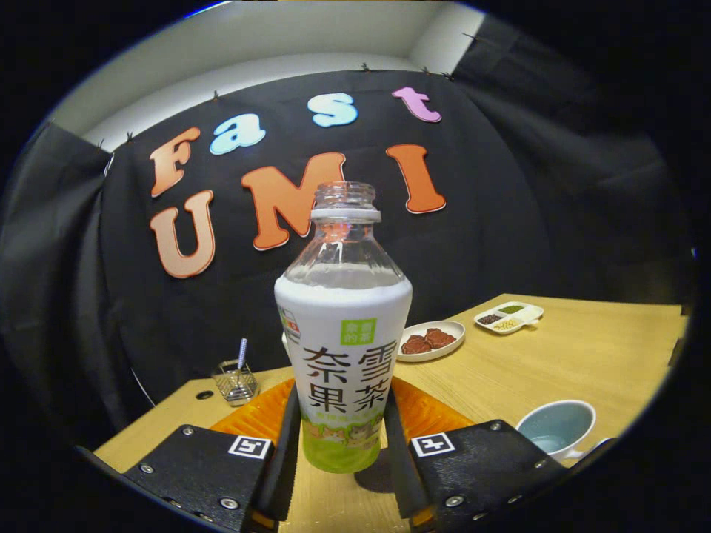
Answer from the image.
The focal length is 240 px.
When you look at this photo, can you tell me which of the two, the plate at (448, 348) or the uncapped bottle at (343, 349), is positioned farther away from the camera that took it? plate
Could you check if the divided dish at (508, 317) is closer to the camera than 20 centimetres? No
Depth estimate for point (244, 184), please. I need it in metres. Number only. 0.626
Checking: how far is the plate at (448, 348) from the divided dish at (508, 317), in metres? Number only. 0.200
